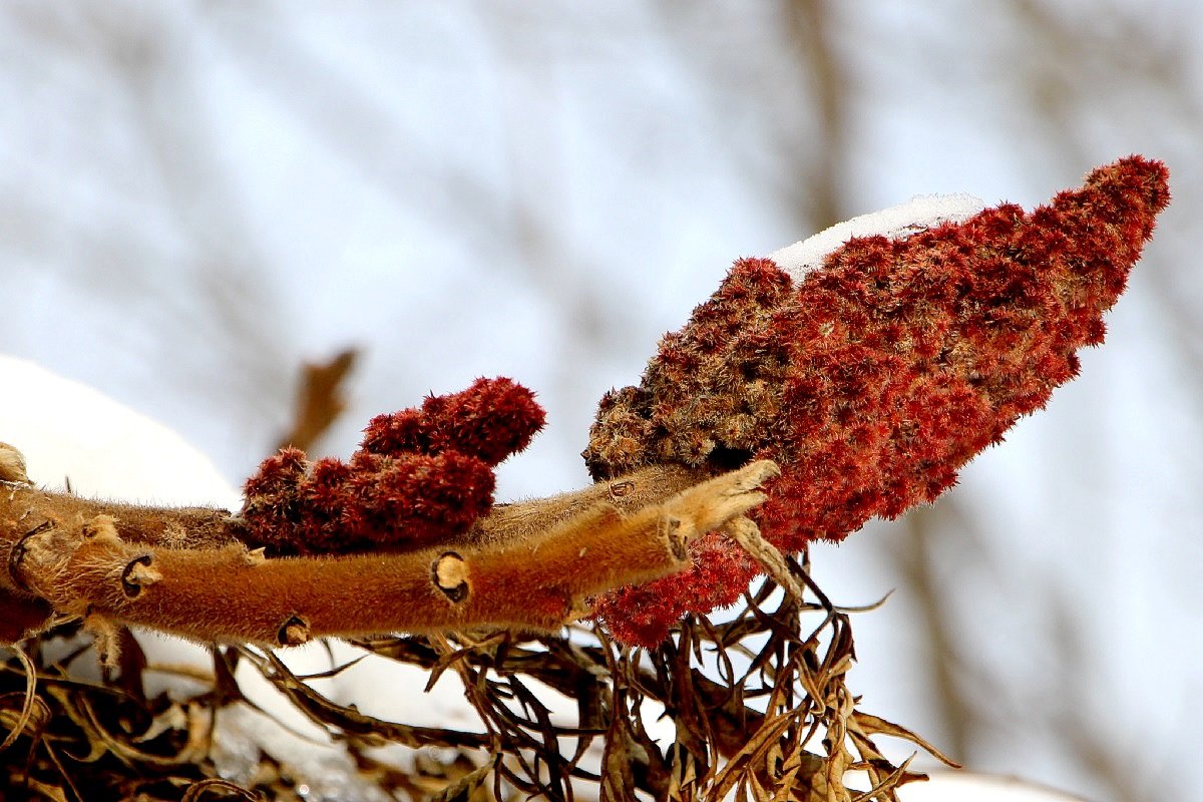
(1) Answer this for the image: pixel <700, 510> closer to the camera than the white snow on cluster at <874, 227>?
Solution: Yep
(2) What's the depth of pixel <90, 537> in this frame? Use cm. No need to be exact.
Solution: 35 cm
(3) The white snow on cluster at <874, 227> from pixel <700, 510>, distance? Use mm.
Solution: 101 mm
